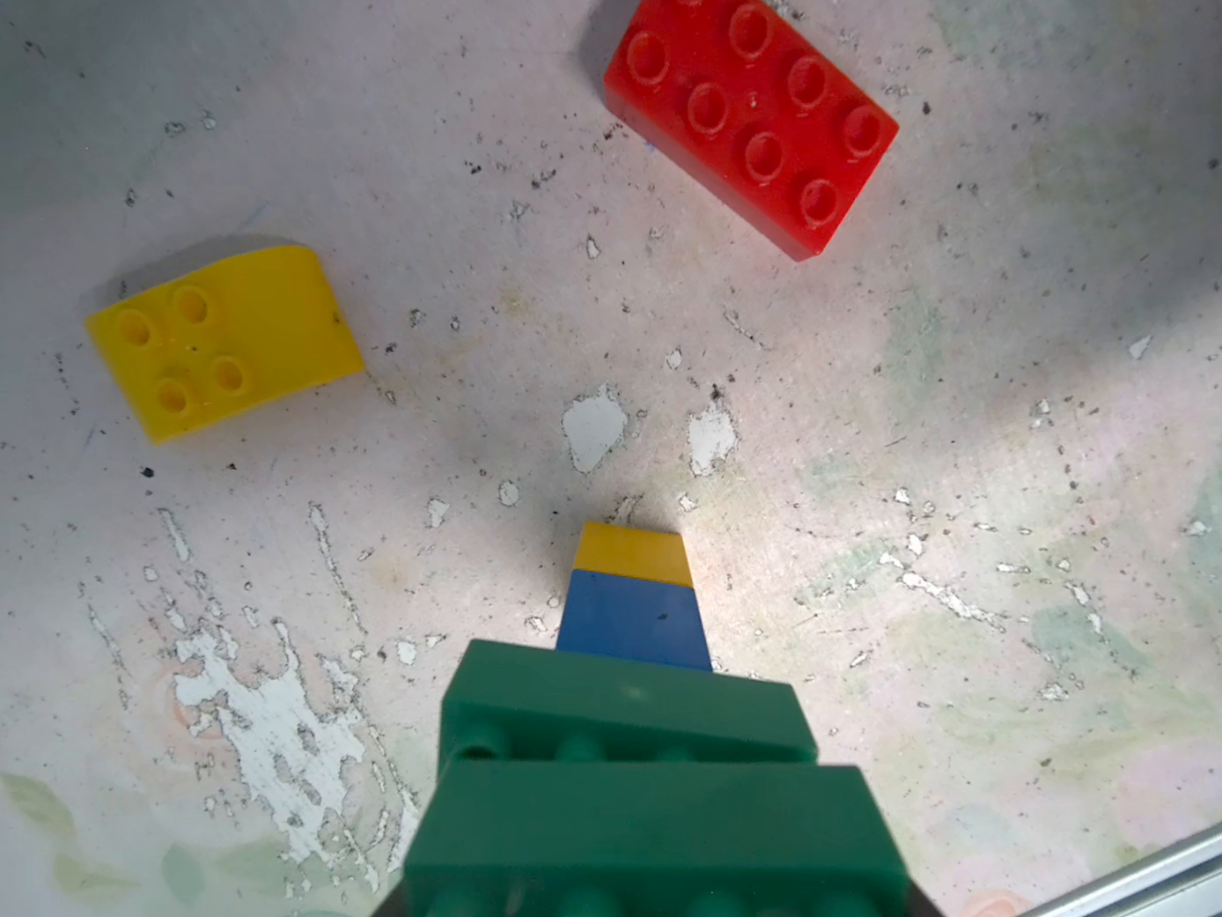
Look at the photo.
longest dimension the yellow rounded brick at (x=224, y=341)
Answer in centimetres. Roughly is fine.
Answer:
6
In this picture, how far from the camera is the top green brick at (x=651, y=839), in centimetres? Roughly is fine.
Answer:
7
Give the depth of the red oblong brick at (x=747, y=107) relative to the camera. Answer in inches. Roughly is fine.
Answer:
5
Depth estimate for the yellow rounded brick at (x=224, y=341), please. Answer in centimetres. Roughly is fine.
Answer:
15
